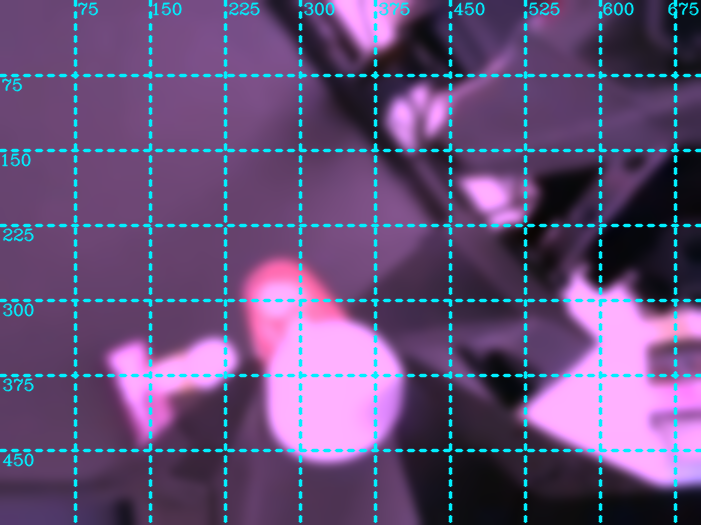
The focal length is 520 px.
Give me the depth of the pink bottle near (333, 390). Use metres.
about 0.10 m

